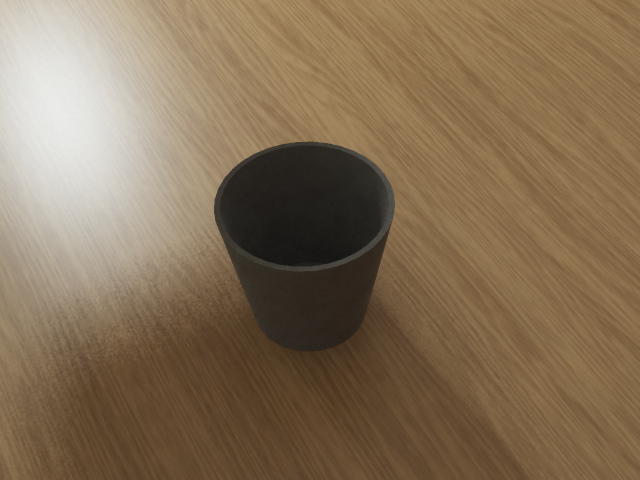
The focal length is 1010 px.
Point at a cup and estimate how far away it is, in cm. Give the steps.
Position in the image: (306, 227)
Opposite edges: (279, 145), (355, 331)
Span in the image = sqrt((355 - 279)^2 + (331 - 145)^2) = 201 px
Real span ≈ 10.8 cm
Distance from the camera = focal length * real span / span in the image = 1010 * 10.8 / 201 = 54.3 cm
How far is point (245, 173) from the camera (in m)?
0.528
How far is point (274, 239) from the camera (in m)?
0.565
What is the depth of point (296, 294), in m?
0.494
